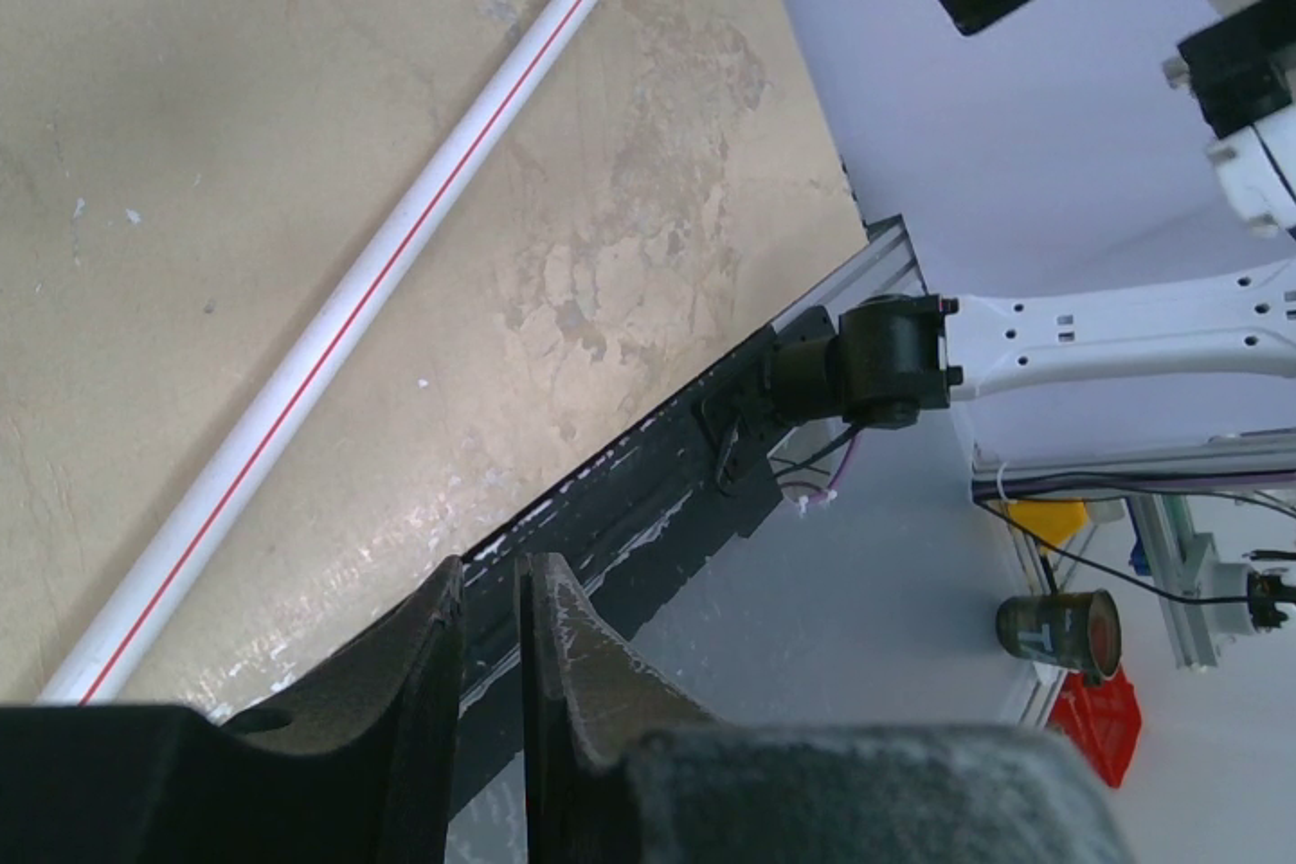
Q: Find the depth of the red crate at pixel x=1102, y=729.
a: 8.4 ft
b: 16.7 ft
A: a: 8.4 ft
Q: At what distance from the camera does the tin at pixel x=1059, y=630 appear?
a: 2.5 ft
b: 9.9 ft
c: 5.0 ft
A: a: 2.5 ft
